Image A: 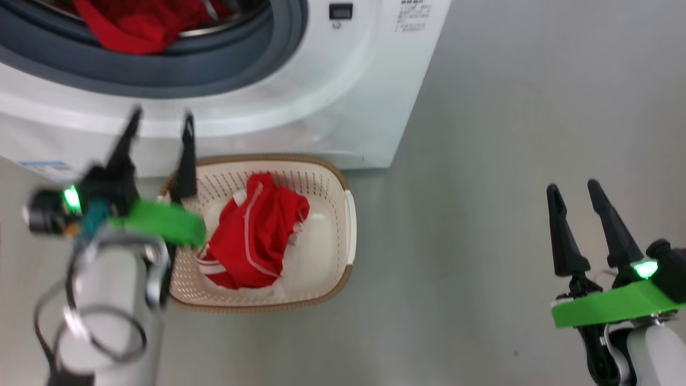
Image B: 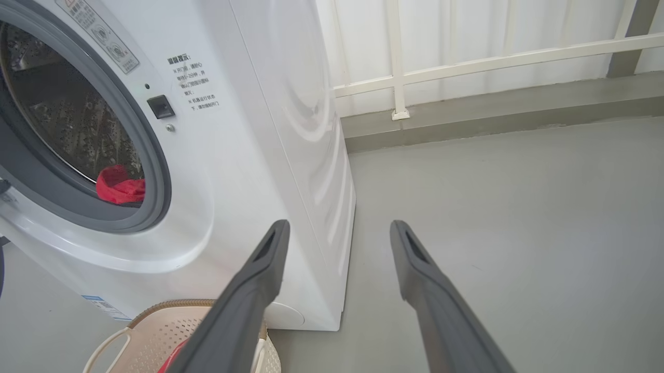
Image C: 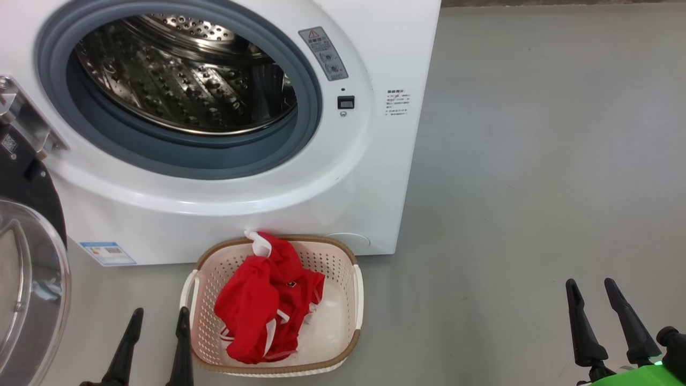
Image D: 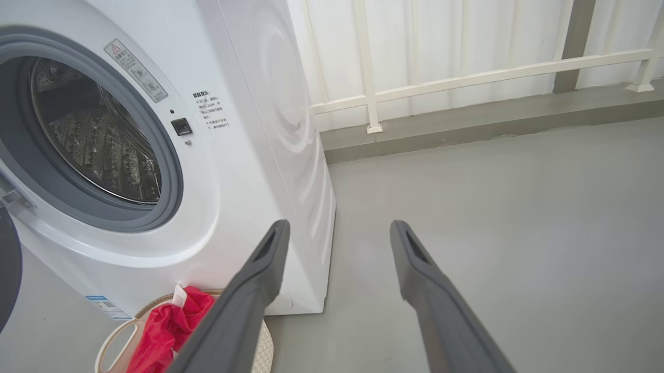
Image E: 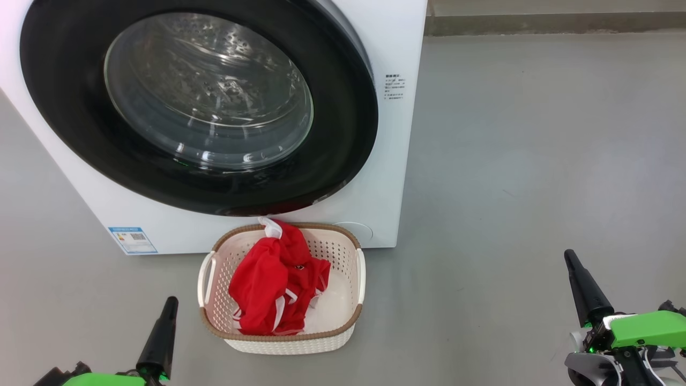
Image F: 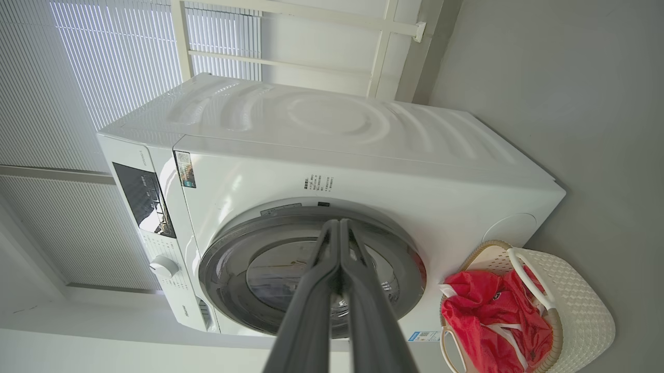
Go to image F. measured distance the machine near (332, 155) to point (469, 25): 76.9 cm
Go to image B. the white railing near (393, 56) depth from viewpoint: 94.6 cm
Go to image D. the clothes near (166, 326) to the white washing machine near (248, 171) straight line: 31.5 cm
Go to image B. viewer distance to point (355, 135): 104.1 cm
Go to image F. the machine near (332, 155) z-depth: 43.4 cm
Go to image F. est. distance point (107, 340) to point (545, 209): 241.9 cm
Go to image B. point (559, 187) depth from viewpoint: 65.9 cm
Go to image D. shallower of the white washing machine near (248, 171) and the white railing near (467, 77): The white washing machine
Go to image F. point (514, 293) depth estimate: 45.7 cm
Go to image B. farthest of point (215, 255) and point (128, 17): Point (215, 255)
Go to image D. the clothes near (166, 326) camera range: 42.8 cm
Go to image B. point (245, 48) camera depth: 24.5 cm
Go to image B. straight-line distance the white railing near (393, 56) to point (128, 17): 91.3 cm
